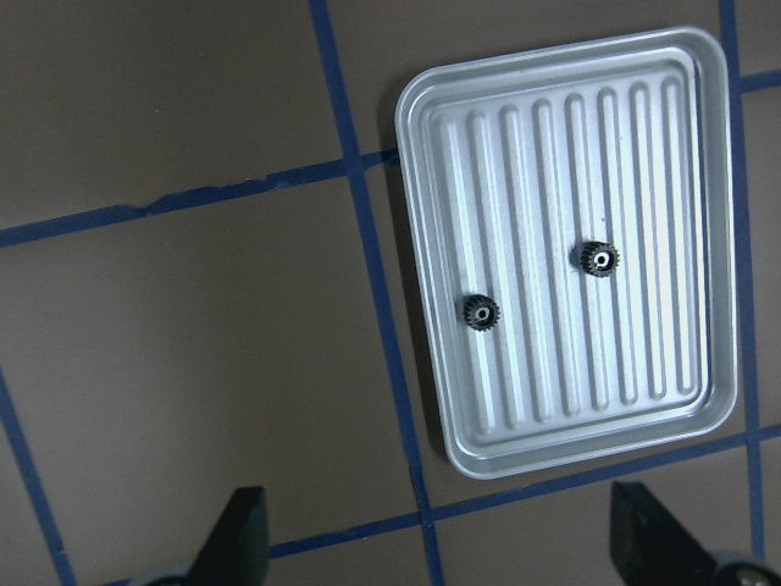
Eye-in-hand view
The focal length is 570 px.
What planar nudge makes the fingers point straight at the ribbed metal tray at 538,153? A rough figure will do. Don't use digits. eight centimetres right; twelve centimetres up
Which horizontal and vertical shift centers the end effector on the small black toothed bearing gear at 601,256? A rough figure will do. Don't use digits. twelve centimetres right; six centimetres up
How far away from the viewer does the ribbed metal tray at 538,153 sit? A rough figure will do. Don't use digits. thirty-five centimetres
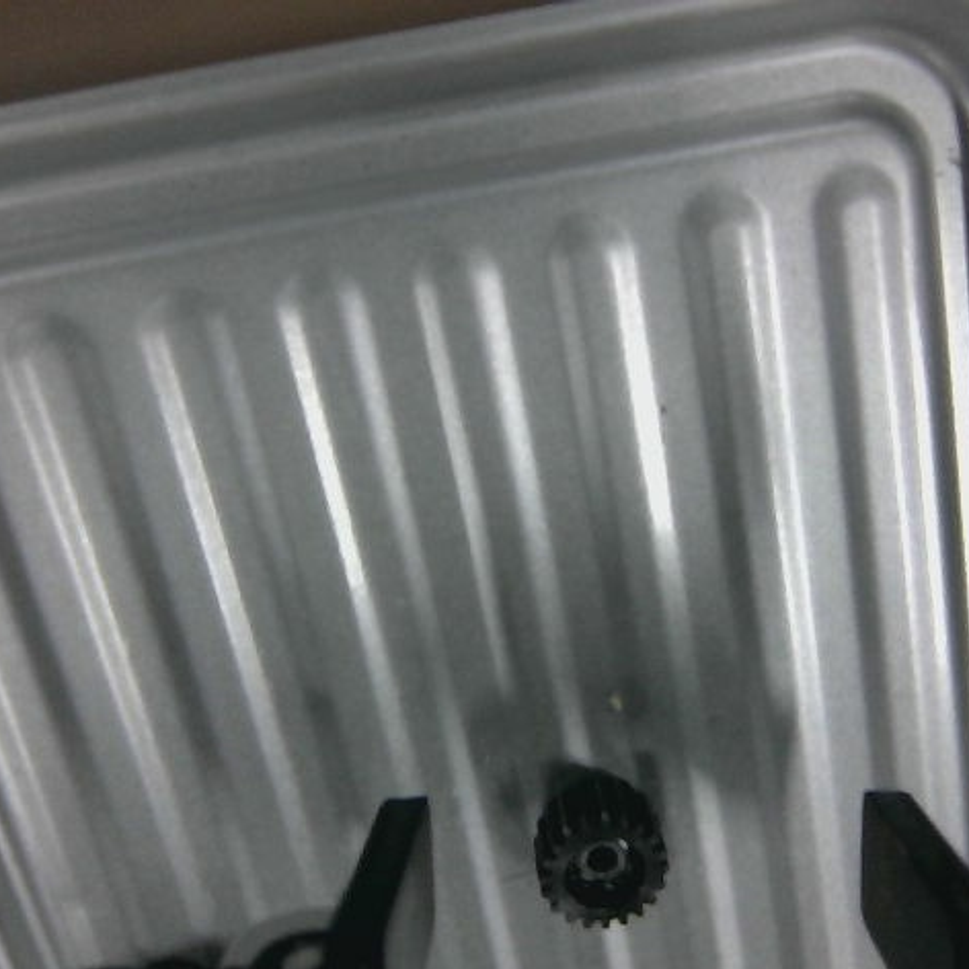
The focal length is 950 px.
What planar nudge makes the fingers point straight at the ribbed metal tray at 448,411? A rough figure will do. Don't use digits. three centimetres left; seven centimetres up
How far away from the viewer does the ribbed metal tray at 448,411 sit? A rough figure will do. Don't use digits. fifteen centimetres
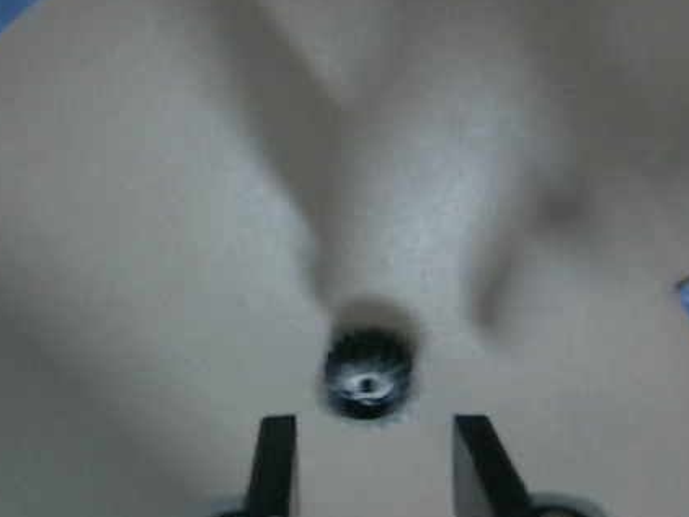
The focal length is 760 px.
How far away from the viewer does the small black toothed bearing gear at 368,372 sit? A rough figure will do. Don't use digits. eighteen centimetres
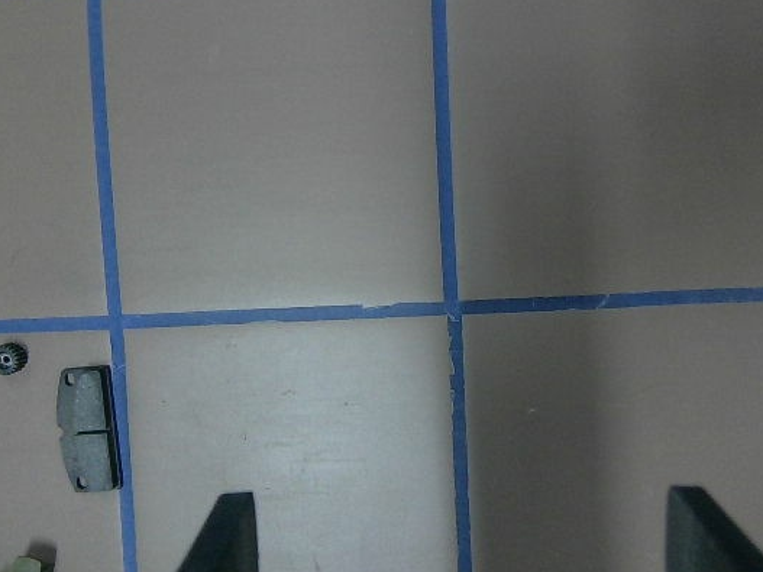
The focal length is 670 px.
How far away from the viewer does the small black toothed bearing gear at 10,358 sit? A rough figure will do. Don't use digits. forty-eight centimetres
